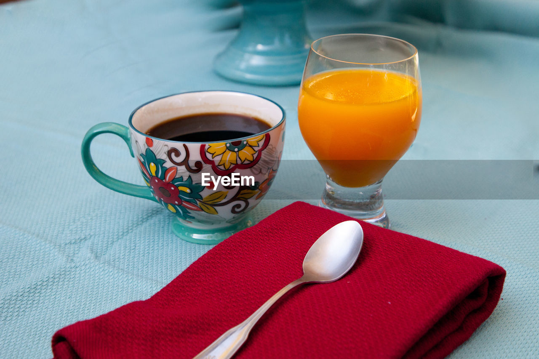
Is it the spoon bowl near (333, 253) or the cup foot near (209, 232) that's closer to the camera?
The spoon bowl.
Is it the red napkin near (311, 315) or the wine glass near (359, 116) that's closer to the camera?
The red napkin.
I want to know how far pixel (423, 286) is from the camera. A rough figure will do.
43 centimetres.
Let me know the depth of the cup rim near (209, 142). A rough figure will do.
48 centimetres.
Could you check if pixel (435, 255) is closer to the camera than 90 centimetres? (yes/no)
Yes.
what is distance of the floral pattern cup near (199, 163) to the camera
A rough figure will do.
48 centimetres.
